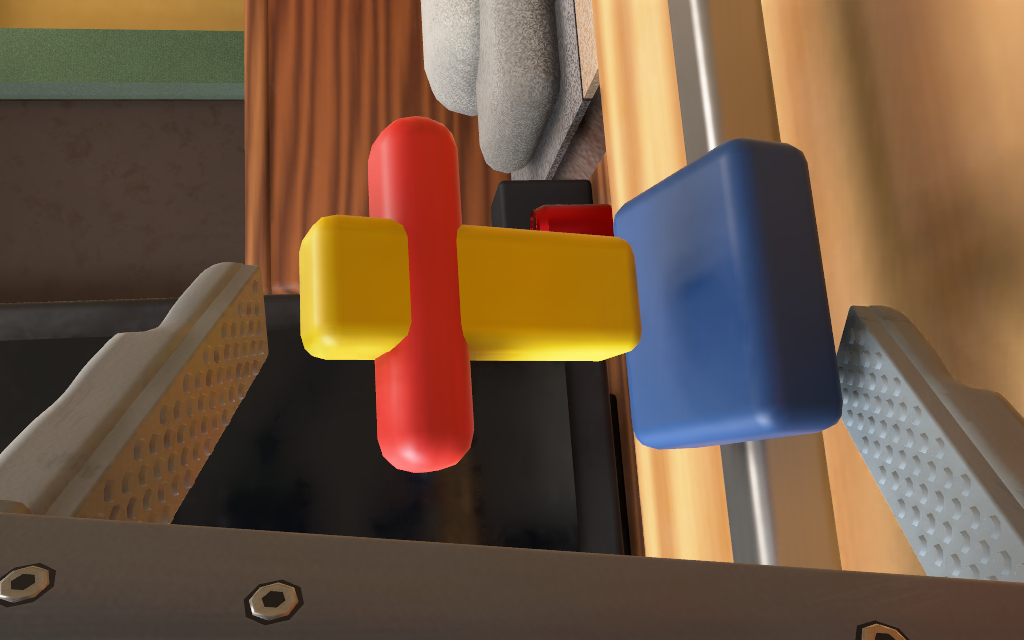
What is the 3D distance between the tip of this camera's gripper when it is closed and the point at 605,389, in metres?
0.879

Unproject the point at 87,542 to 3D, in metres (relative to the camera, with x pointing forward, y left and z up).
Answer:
(0.074, 0.037, -0.020)

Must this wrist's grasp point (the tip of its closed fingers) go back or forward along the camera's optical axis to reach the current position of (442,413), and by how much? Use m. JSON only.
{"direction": "back", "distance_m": 0.034}

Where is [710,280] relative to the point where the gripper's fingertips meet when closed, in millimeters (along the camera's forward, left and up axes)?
(-8, -29, 9)

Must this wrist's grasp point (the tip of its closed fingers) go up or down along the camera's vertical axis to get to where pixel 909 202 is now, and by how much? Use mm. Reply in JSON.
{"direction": "up", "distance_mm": 28}

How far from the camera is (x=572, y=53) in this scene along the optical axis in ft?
4.615

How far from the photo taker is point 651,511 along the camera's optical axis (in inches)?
15.20

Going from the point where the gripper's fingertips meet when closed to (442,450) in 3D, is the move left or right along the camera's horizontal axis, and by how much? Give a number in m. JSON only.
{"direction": "left", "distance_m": 0.018}

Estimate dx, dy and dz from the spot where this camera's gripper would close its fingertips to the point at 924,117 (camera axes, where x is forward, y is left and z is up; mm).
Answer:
(19, -82, 46)

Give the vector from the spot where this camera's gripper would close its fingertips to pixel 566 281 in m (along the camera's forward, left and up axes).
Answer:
(-0.018, -0.002, 0.009)

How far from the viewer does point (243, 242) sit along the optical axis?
2.648 meters

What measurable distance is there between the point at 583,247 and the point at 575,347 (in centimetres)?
1.8

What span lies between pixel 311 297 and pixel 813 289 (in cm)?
8.8

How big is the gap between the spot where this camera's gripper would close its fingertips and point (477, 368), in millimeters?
838

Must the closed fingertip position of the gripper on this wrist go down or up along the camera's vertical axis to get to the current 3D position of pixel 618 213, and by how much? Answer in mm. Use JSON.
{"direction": "up", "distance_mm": 25}

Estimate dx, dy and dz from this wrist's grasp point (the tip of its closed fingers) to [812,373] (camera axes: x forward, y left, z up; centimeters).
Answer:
(-1.7, -4.5, -0.7)

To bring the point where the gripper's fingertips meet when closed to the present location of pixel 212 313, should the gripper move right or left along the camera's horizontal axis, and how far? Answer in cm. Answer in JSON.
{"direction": "left", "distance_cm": 5.8}

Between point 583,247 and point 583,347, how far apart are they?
0.058ft

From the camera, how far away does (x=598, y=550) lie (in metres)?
0.988

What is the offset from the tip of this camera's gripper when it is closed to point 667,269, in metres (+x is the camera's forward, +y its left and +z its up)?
(0.004, -0.023, 0.012)
